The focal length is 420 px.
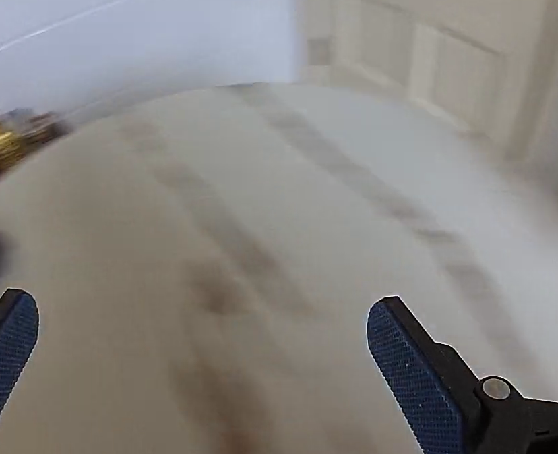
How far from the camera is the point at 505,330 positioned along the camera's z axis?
0.818ft

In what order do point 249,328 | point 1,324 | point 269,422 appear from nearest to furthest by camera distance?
point 1,324 < point 269,422 < point 249,328

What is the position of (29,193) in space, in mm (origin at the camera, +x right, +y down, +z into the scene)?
(-223, -26, 341)

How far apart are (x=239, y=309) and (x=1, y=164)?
3.549 feet

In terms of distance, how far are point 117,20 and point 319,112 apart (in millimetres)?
994

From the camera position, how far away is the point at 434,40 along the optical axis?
3.443 ft

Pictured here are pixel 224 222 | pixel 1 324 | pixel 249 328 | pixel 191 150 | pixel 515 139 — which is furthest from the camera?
pixel 515 139

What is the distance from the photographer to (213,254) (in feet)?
0.980

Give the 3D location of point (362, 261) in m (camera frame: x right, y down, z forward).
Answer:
(0.058, 0.024, 0.293)

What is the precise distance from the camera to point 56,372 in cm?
23.2

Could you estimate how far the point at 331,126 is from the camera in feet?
1.304

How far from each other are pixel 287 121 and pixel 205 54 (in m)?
1.103

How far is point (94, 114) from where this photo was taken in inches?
49.37

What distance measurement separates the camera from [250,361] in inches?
9.64

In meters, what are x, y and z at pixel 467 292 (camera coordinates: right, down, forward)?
(0.129, 0.046, 0.272)

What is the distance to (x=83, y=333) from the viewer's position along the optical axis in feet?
0.829

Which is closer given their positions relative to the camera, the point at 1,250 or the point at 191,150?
the point at 1,250

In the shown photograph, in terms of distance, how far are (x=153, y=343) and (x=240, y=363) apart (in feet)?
0.179

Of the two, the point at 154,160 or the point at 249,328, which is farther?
the point at 154,160

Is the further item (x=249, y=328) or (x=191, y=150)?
(x=191, y=150)

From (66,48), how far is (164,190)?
101.4 centimetres

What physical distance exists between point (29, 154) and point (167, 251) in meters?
1.011

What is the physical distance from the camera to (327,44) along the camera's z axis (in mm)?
1450
